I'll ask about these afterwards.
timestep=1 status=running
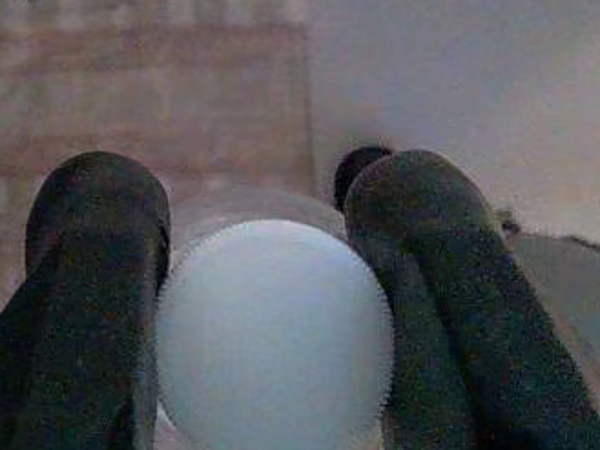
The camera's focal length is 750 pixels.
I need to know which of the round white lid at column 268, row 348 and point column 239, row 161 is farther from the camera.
point column 239, row 161
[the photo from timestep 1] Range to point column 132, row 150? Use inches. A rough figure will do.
25
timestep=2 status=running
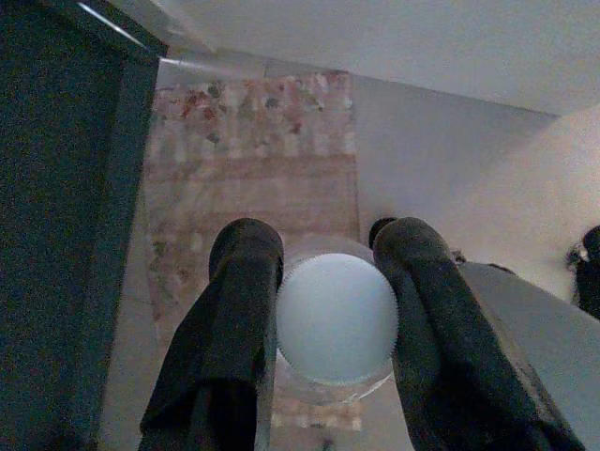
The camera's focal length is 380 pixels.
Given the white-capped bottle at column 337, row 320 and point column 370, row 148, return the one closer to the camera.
white-capped bottle at column 337, row 320
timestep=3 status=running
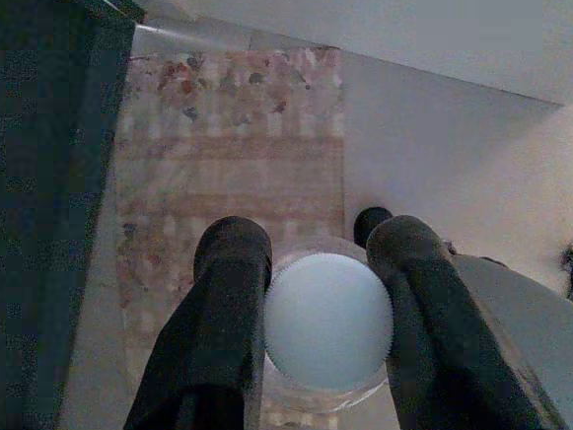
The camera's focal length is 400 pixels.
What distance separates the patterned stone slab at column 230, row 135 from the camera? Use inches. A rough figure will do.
25
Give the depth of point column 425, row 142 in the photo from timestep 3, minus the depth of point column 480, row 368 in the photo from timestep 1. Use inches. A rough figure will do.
21
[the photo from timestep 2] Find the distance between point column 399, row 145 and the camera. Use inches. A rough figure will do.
24
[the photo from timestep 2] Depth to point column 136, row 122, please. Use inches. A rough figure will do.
25
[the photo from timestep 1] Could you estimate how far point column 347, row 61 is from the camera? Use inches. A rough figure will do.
25
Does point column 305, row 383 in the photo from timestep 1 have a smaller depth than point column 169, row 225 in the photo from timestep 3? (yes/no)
yes
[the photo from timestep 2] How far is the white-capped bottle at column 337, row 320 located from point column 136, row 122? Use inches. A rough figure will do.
26
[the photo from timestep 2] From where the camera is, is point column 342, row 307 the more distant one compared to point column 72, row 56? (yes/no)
no
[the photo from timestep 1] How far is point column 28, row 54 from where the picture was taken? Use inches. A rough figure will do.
25
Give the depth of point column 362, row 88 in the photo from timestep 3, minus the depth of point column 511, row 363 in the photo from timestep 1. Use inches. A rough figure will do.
21
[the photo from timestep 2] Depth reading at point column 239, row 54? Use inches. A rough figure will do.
25
